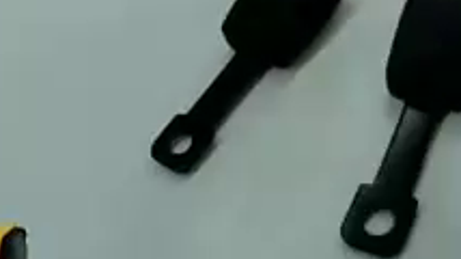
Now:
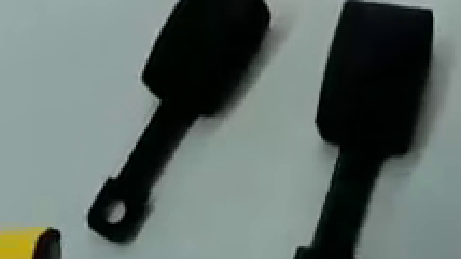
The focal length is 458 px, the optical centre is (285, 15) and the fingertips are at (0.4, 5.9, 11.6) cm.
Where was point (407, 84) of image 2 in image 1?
out of view
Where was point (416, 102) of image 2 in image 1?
out of view
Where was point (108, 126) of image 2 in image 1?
[173, 77]
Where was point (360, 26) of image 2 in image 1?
out of view
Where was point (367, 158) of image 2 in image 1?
[429, 112]
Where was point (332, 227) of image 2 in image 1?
[394, 169]
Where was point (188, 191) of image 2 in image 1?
[254, 132]
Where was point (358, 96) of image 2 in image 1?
[426, 52]
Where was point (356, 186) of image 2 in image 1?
[418, 135]
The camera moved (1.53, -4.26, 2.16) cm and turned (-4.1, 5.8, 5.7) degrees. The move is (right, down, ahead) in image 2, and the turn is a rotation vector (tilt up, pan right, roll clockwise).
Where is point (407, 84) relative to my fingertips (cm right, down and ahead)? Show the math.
Same point in image 1: out of view, so can't triangulate
Depth ≈ 20.8 cm
Right of the camera ≈ 5.7 cm
Down from the camera ≈ 3.3 cm
Offset = (right, down, depth) - fingertips = (5.7, 3.3, 20.8) - (0.4, 5.9, 11.6) = (5.3, -2.6, 9.2) cm
Between the fingers? no
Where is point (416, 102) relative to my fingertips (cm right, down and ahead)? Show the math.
Same point in image 1: out of view, so can't triangulate
Depth ≈ 20.9 cm
Right of the camera ≈ 6.3 cm
Down from the camera ≈ 4.1 cm
Offset = (right, down, depth) - fingertips = (6.3, 4.1, 20.9) - (0.4, 5.9, 11.6) = (5.9, -1.8, 9.3) cm
Between the fingers? no
